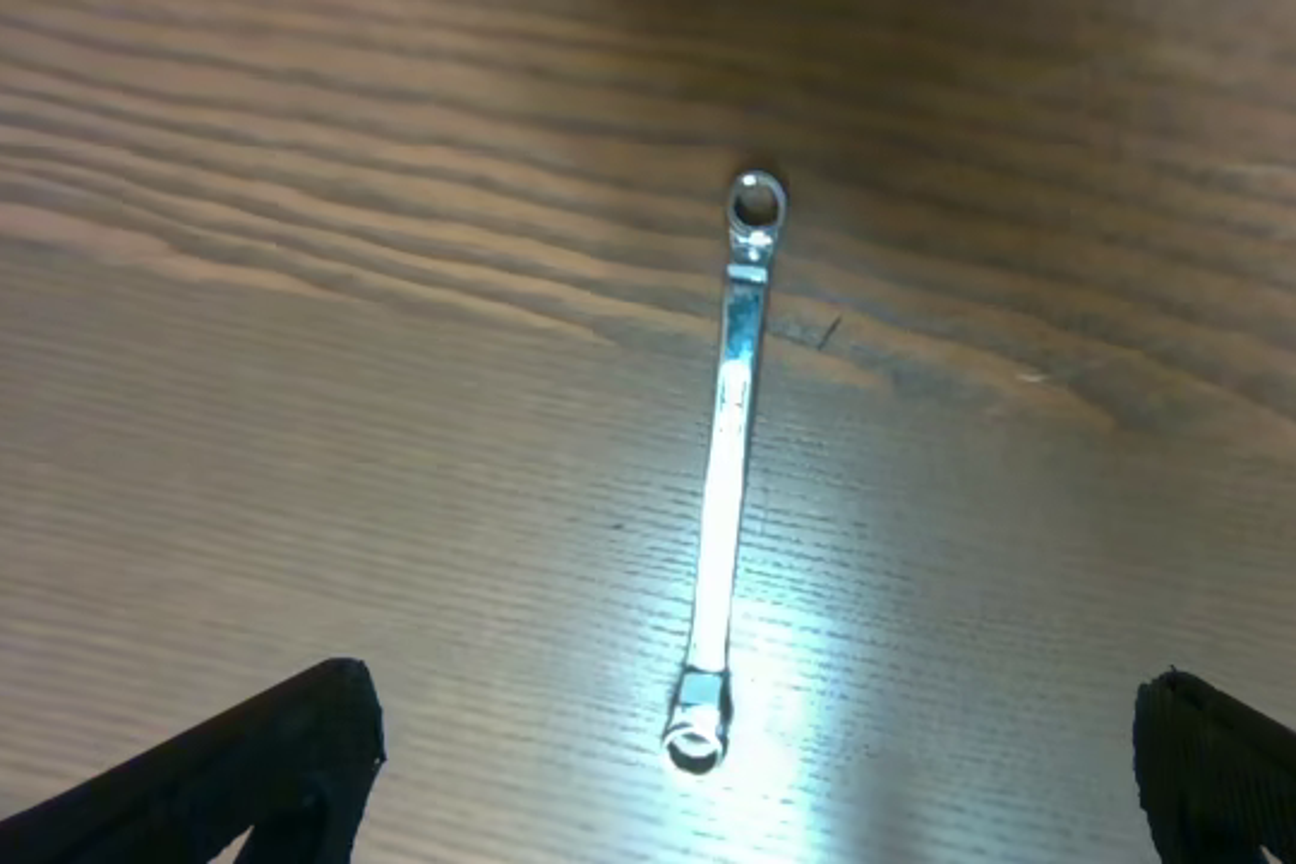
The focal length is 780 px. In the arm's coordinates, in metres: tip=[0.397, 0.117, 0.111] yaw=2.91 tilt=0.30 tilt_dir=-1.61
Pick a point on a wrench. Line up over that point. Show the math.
Wrench: pixel (728, 457)
Spot straight below the gripper: (780, 484)
Gap right in the image ≈ -0.014 m
Gap up in the image ≈ 0.008 m
Image right, in the arm's axes = (cos(yaw), sin(yaw)) = (cos(2.91), sin(2.91)) = (-0.973, 0.230)
Image up, in the arm's axes = (-sin(yaw), cos(yaw)) = (-0.230, -0.973)
Move = gap right * image right + gap up * image up = -0.014 * (-0.973, 0.230) + 0.008 * (-0.230, -0.973) = (0.012, -0.011) m
Target = tip + move = (0.397, 0.117) + (0.012, -0.011) = (0.409, 0.106) m
Distance to move = sqrt(0.012^2 + (-0.011)^2) = 0.016 m
Already lined up (within 0.02 m)? 0.016 < 0.02, so yes
